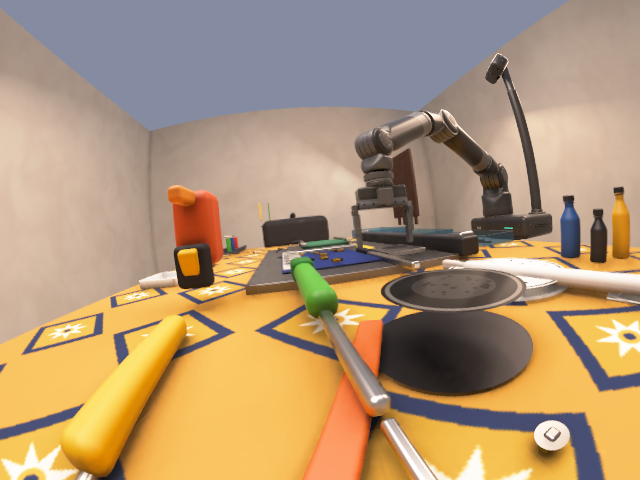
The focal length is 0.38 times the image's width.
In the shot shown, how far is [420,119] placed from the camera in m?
0.600

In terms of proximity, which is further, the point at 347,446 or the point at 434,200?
the point at 434,200

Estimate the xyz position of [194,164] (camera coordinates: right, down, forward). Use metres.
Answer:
(-1.592, -0.958, 2.727)

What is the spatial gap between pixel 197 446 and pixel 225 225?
9.711ft

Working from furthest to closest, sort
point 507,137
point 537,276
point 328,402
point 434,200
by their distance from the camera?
1. point 434,200
2. point 507,137
3. point 537,276
4. point 328,402

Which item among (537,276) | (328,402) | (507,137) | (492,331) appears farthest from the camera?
(507,137)

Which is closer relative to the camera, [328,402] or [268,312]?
[328,402]

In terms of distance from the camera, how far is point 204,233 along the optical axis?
1.194 feet

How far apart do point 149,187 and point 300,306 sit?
129.42 inches

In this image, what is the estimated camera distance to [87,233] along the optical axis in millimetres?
1437

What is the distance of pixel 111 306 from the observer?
362 mm

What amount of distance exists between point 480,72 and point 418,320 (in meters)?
2.912

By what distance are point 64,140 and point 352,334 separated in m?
2.396

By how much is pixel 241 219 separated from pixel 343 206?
1271 mm

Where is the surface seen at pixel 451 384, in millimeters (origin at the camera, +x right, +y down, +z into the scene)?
(84, 93, 122)

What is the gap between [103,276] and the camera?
161.2 cm

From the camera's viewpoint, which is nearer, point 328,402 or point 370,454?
point 370,454

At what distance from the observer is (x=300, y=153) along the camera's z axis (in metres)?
2.934

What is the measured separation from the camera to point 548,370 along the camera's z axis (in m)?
0.098

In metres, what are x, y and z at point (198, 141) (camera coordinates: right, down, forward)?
(-1.568, -1.271, 2.719)

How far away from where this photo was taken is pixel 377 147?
49.6 cm

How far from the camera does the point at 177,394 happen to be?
0.135 m

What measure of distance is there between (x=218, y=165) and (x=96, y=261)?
1.826 m
